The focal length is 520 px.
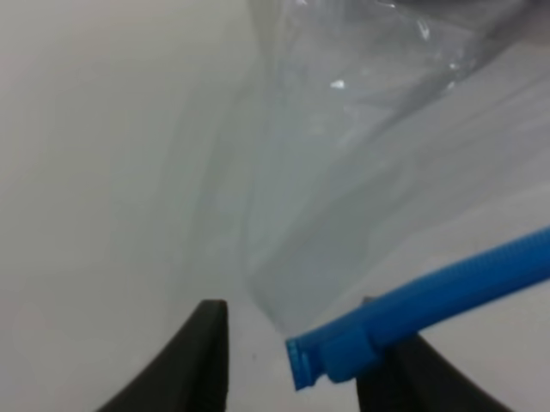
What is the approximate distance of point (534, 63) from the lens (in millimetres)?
162

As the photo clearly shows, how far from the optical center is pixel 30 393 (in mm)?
203

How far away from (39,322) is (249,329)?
0.085 m

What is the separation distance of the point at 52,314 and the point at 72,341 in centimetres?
1.3

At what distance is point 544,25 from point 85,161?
167mm

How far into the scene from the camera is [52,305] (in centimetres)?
20.5

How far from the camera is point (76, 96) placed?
20.9cm

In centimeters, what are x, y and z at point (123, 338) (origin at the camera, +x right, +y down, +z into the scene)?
(-5.6, 5.1, 19.7)

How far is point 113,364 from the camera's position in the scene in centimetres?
19.7

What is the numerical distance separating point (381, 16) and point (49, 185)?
14.1 centimetres

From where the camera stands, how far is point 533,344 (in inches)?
6.24

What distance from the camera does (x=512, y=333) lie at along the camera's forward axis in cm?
16.1

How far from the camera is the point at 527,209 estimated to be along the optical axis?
0.159 metres

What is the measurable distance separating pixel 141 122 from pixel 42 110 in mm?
42

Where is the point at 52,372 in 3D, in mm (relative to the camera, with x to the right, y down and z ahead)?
(-85, 65, 202)

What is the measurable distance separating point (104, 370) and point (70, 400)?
0.018m

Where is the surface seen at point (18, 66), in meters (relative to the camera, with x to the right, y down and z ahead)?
(-0.105, -0.056, 0.218)

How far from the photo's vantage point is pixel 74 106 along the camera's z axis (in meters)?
0.208
